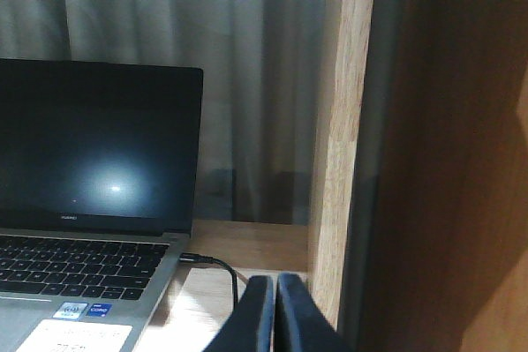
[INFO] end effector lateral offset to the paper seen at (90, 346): left by 14.6 cm
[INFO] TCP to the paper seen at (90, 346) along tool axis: 18.9 cm
